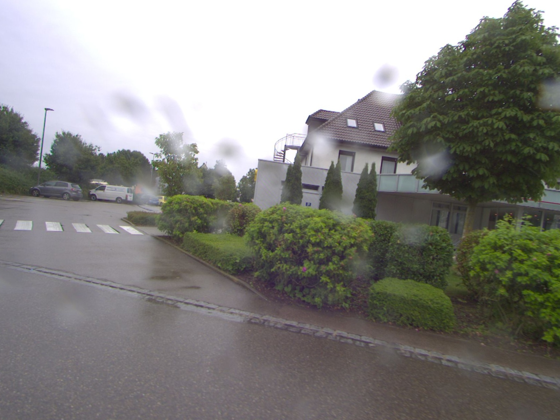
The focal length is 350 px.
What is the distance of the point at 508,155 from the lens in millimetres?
8442

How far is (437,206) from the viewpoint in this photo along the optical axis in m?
20.8

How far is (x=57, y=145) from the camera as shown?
3780 cm

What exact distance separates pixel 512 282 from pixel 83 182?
143 feet

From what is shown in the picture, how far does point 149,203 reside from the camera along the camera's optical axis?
4704 centimetres

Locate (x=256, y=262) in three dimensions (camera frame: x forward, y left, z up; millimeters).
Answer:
(6871, 464, -1006)

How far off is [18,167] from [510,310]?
3635 cm

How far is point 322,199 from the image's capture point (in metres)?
17.7

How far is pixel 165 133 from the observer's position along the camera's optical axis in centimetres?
1642

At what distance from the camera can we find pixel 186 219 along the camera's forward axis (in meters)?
10.3

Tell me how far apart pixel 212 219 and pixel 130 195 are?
33863mm

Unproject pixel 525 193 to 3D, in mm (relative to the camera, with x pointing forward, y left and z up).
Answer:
(9490, -6798, 429)

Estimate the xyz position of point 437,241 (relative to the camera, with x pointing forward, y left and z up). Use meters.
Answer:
(6.73, -3.09, -0.59)

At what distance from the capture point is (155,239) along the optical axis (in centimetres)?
1134

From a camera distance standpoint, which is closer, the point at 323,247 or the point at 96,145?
the point at 323,247

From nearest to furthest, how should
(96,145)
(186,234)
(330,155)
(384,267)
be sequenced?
(384,267), (186,234), (330,155), (96,145)

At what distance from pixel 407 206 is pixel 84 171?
34.2m

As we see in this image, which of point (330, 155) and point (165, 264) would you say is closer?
point (165, 264)

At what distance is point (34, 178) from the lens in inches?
1339

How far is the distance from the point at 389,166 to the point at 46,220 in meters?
21.5

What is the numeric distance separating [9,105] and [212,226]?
32.6 metres

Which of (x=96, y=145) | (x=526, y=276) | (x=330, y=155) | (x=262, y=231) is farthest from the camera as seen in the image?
(x=96, y=145)
